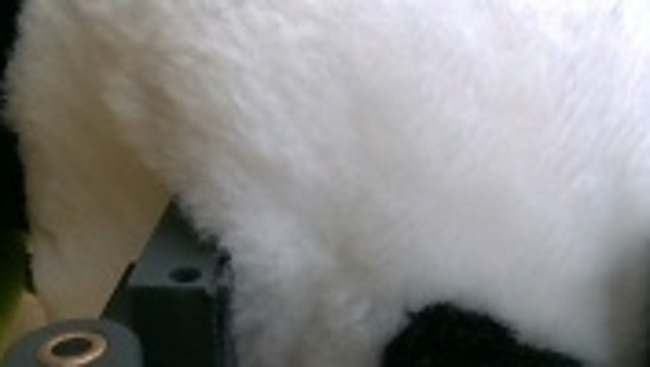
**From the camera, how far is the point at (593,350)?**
84 millimetres.

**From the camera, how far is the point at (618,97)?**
82 millimetres.

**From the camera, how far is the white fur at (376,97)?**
80 millimetres.

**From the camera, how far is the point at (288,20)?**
80 millimetres.

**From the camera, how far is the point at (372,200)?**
82 millimetres.

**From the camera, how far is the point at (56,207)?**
106 millimetres.

